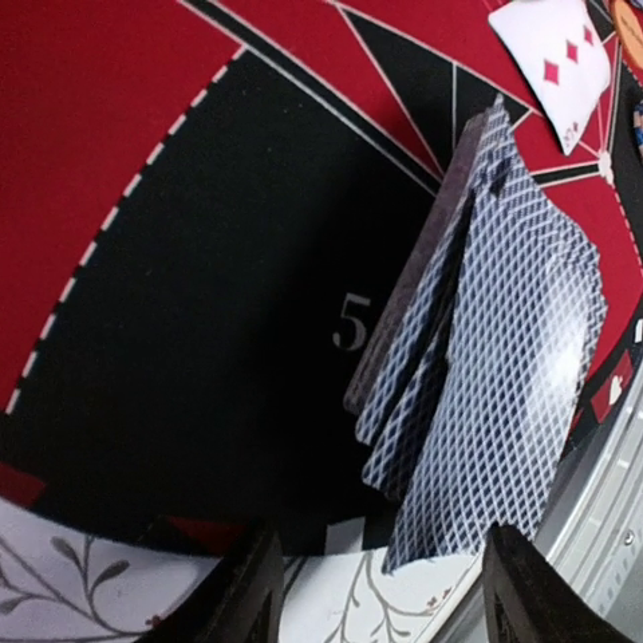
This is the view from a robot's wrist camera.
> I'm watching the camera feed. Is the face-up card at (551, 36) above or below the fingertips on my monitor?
Above.
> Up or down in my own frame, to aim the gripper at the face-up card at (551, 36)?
Up.
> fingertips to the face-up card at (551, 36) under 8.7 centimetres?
No.
